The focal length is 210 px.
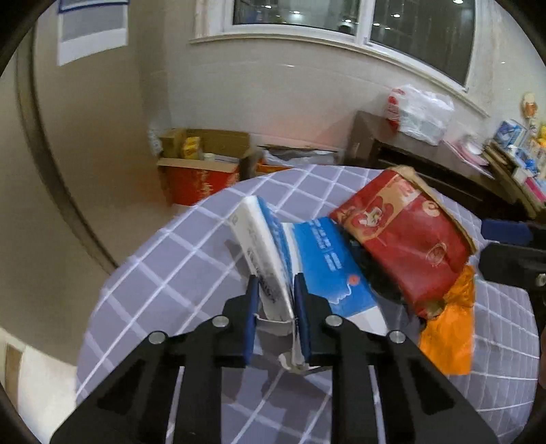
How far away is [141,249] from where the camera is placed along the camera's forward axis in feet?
0.511

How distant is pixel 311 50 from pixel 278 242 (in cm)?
96.2

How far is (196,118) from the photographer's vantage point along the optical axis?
1008mm

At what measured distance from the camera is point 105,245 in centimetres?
57.7

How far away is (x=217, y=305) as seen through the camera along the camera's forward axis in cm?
13.2

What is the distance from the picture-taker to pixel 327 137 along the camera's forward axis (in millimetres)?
969

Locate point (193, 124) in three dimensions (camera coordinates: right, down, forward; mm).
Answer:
(-463, -591, 1038)

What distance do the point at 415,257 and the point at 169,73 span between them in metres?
1.283

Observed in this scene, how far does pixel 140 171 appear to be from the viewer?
0.712m

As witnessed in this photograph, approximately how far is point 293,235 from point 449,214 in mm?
129

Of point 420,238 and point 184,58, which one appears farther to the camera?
point 184,58

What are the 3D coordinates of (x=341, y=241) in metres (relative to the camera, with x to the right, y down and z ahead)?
(0.052, 0.011, 0.158)

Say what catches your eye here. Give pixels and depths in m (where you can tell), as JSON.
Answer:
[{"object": "orange foil wrapper", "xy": [450, 331]}, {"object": "red paper bag", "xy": [405, 235], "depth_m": 0.126}, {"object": "blue-and-white wrapper", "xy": [320, 259], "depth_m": 0.145}]

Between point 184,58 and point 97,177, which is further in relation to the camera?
point 184,58

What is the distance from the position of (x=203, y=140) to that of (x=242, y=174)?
36.4 centimetres

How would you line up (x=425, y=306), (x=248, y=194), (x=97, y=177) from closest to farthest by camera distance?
1. (x=425, y=306)
2. (x=248, y=194)
3. (x=97, y=177)

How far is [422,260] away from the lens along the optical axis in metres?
0.113

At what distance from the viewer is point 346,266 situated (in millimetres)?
142
